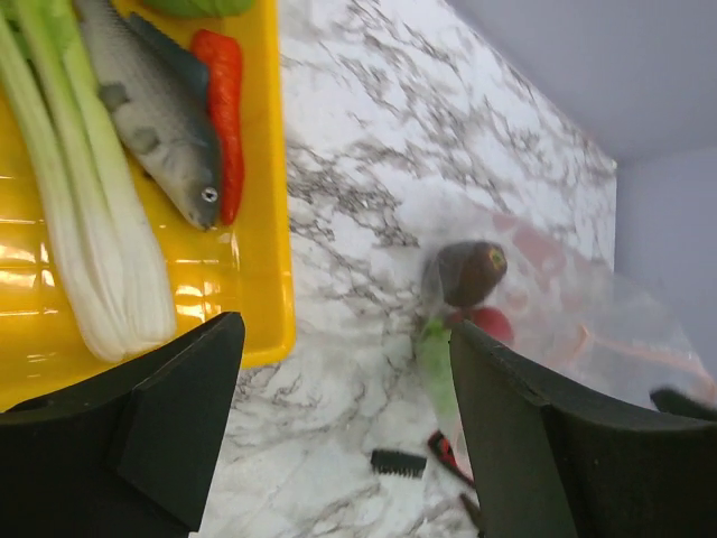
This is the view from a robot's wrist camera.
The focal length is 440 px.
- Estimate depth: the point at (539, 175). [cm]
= 69.8
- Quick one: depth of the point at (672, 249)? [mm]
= 826
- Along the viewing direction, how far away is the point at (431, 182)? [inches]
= 20.8
